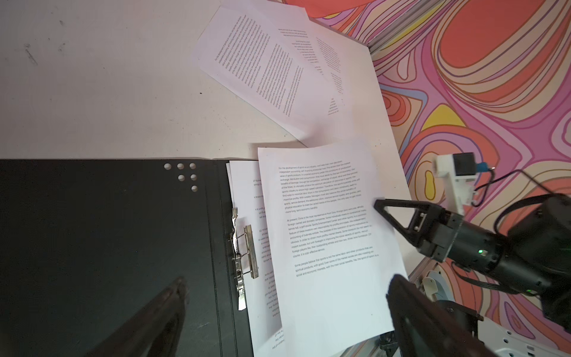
Give the depth of the metal spine clip near [244, 247] relative to the camera. ~0.301 metres
I want to know how far point [56, 145] is from the metal spine clip near [244, 247]. ~0.239 metres
What is the depth value of point [448, 73]? ~0.609 metres
Need the farther of point [56, 145] and point [125, 340] from the camera. point [56, 145]
